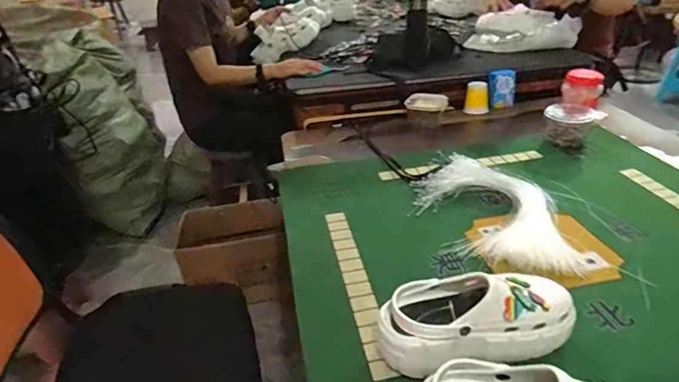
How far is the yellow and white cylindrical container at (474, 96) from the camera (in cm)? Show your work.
Opposite edges: (475, 81), (475, 115)
True span ≈ 10.4 cm
Apparent span = 115 − 81 = 34 px
Focal length ≈ 450 px
Distance from the camera = focal length × true span ÷ apparent span = 450 × 10.4 ÷ 34 = 137.6 cm
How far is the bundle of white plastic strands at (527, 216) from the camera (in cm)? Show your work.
Opposite edges: (410, 184), (608, 264)
True span ≈ 41.8 cm
Apparent span = √((608 − 410)² + (264 − 184)²) = 214 px
Distance from the camera = focal length × true span ÷ apparent span = 450 × 41.8 ÷ 214 = 87.9 cm
